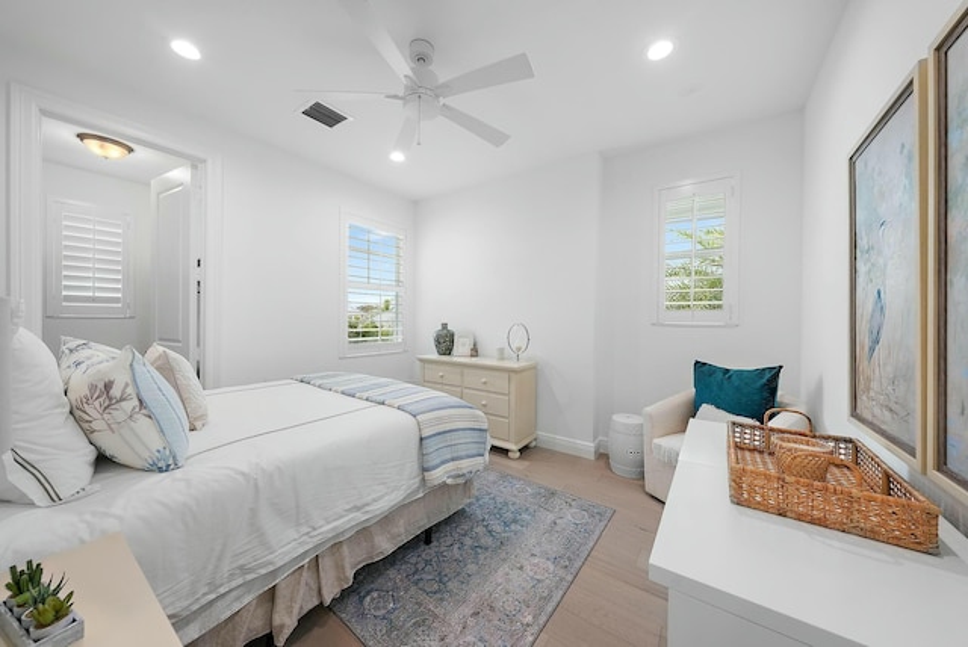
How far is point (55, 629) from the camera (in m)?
0.539
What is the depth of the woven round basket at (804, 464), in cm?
102.5
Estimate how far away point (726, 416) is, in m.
2.232
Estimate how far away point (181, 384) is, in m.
1.577
